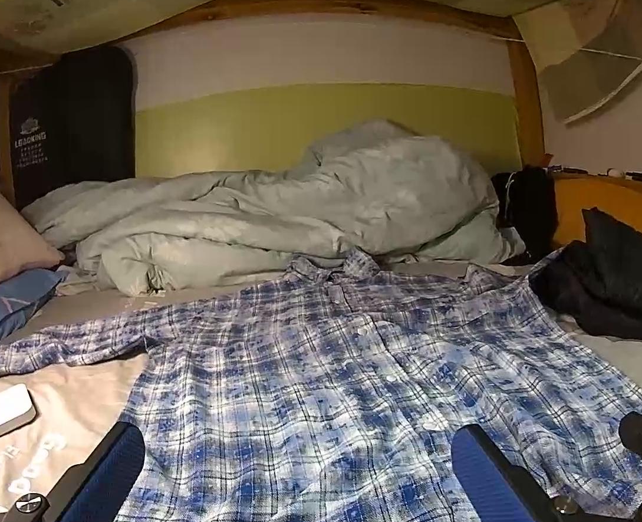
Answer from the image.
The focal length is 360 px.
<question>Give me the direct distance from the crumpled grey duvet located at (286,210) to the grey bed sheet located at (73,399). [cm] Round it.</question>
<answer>74 cm.</answer>
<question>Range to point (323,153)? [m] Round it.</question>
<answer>1.23 m.</answer>
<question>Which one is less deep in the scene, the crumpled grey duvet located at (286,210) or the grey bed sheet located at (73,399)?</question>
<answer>The grey bed sheet.</answer>
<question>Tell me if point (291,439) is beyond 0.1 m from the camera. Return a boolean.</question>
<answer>True</answer>
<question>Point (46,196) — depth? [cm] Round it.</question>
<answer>100 cm.</answer>
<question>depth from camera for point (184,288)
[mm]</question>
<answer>836 mm.</answer>
